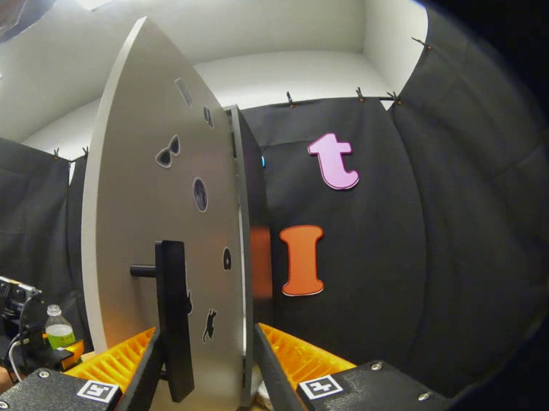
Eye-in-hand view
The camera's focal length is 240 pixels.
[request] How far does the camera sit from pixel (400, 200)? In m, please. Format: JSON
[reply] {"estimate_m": 0.618}
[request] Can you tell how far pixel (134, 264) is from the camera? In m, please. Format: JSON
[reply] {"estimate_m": 0.128}
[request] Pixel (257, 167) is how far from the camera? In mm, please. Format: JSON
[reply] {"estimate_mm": 496}
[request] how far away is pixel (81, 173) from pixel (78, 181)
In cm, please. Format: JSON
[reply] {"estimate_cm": 5.6}
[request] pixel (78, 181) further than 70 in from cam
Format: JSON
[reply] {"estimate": false}
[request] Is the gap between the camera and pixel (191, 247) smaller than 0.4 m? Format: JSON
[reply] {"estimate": true}
